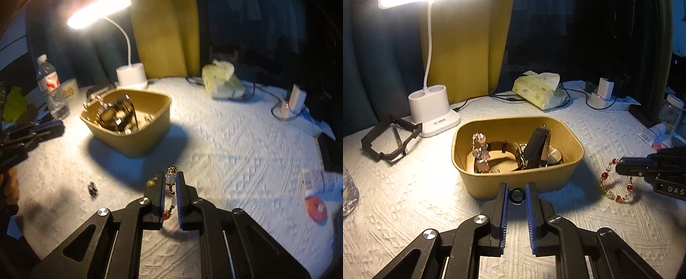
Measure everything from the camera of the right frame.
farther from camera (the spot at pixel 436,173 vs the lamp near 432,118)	lamp near 432,118
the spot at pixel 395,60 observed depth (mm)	279
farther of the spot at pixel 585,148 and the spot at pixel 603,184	spot at pixel 585,148
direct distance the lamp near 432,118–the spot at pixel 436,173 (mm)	153
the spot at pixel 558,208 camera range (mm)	191
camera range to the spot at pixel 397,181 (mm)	202
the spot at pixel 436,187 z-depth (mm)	206
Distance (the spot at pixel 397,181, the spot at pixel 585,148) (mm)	326
